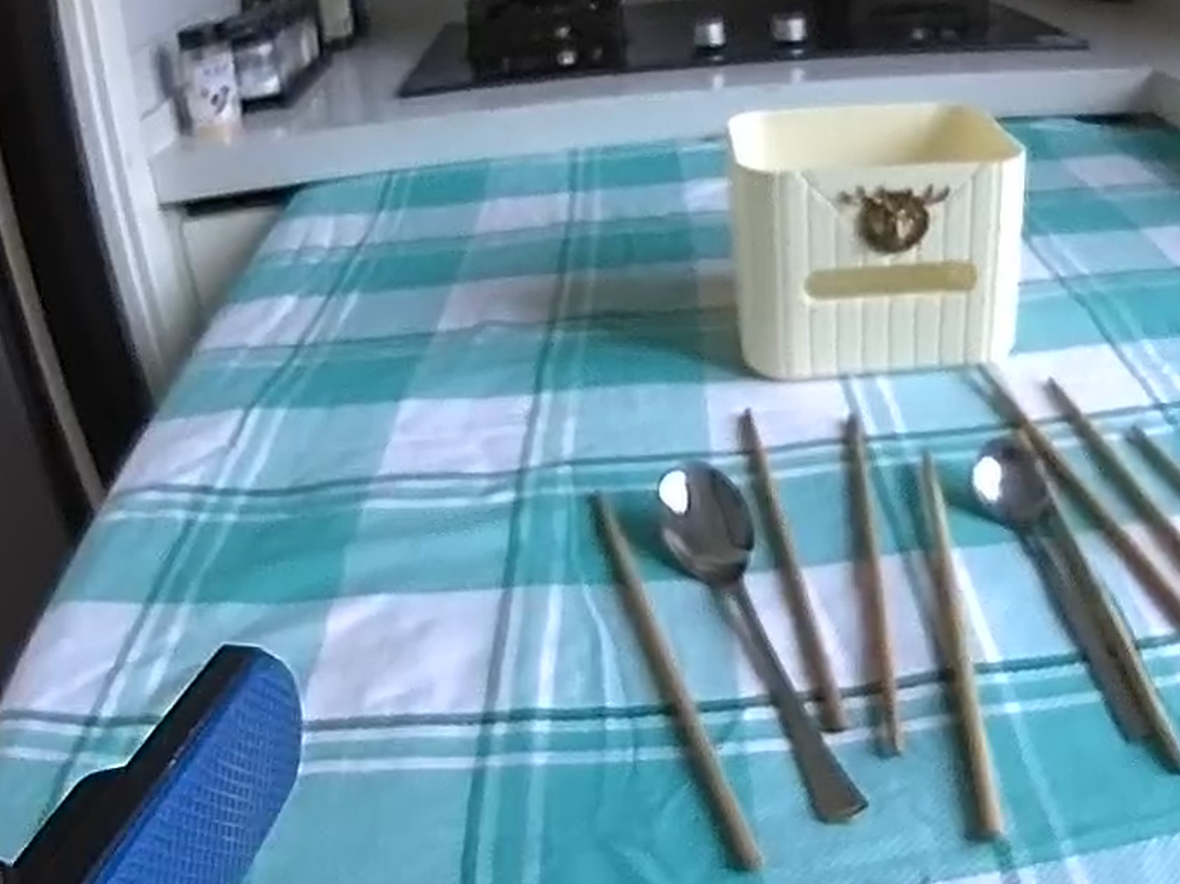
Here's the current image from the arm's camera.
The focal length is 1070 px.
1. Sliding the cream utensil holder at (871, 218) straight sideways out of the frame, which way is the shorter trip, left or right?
Right
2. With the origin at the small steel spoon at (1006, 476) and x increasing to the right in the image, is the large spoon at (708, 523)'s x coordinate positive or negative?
Negative
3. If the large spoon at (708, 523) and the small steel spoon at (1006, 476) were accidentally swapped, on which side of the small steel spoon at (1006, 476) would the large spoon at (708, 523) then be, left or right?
Right
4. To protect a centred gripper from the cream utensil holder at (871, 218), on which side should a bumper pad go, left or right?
Right
